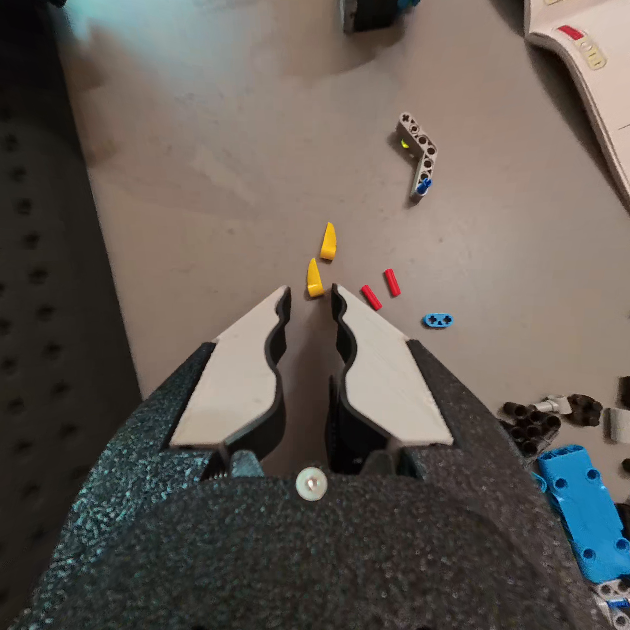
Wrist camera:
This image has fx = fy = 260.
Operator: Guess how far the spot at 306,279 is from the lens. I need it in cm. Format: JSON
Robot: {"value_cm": 15.8}
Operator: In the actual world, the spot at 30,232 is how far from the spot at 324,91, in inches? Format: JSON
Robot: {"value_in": 7.7}
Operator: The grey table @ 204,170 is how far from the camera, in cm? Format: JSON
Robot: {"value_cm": 17.0}
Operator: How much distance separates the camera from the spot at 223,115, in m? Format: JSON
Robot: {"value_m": 0.174}
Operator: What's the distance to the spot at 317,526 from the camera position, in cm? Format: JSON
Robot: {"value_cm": 4.6}
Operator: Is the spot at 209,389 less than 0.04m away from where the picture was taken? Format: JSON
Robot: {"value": false}
